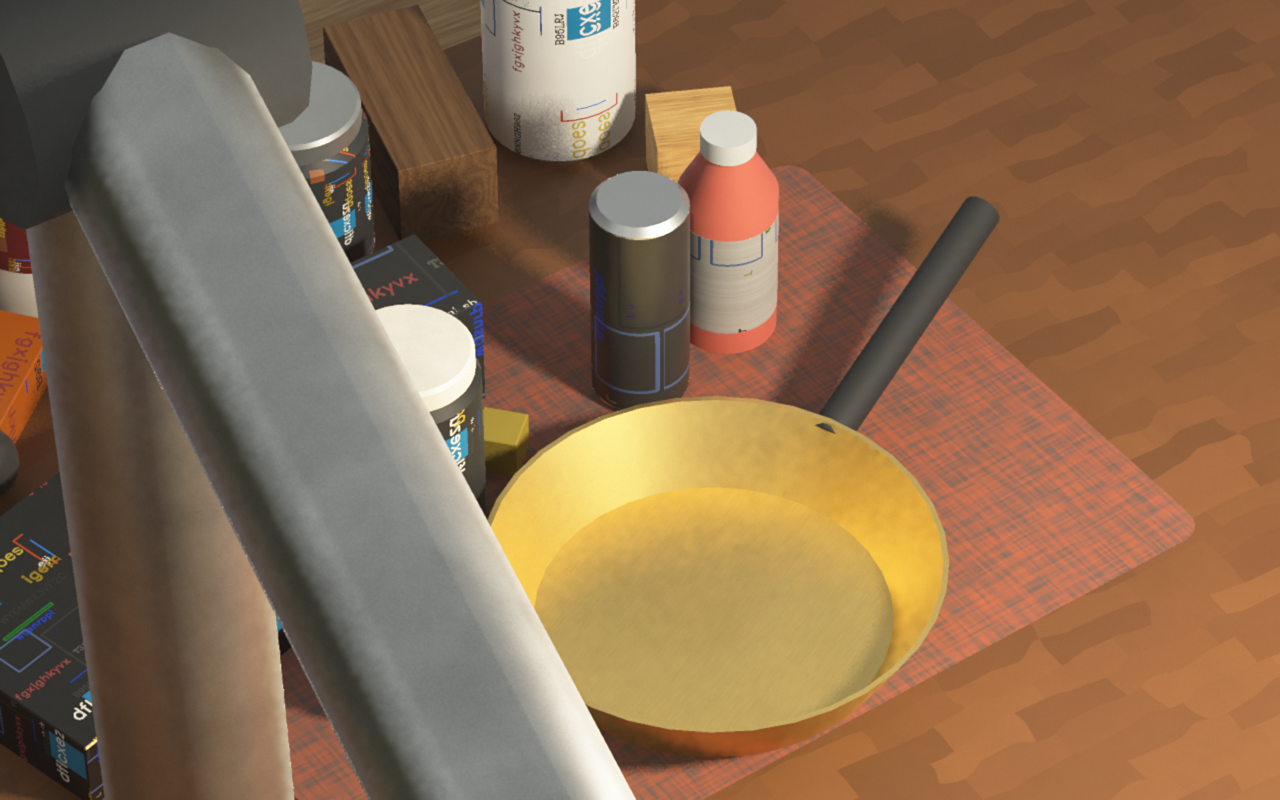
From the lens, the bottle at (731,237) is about 269 cm away.
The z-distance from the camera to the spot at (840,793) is 252 cm.
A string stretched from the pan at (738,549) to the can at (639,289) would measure 15 cm.
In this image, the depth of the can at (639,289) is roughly 265 cm.
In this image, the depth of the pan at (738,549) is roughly 264 cm.
